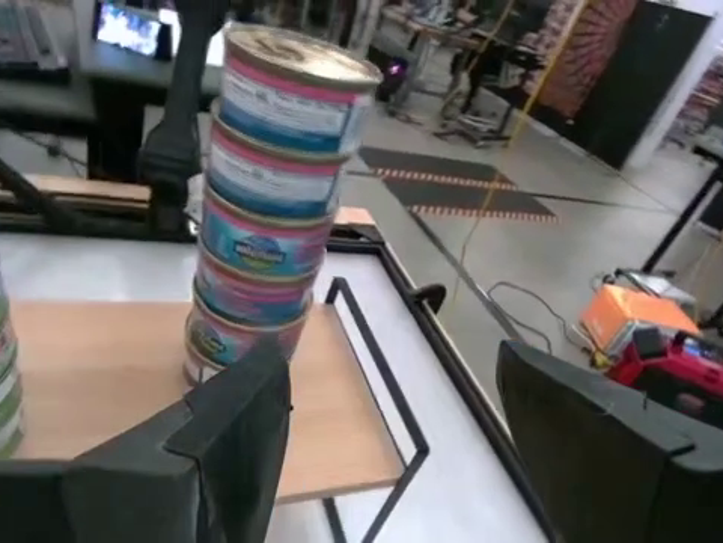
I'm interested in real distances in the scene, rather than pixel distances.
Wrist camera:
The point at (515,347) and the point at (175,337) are 35.6 cm apart.
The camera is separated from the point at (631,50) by 522.4 cm.
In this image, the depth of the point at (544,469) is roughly 8.6 cm.
